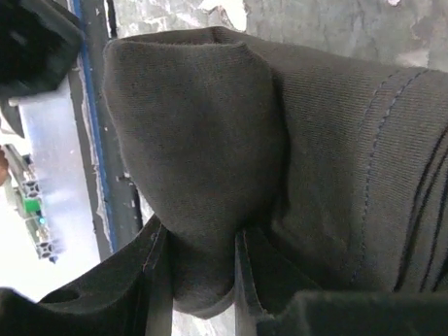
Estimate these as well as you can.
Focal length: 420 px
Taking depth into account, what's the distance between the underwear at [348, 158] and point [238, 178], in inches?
My estimate is 1.2 inches.
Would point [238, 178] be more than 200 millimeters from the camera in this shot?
Nope.
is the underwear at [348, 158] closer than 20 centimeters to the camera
Yep.
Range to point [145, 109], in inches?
Its depth is about 4.3 inches.
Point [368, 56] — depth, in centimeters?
I'd estimate 10.8 centimeters.
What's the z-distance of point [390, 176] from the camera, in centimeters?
Somewhere near 9.1 centimeters.
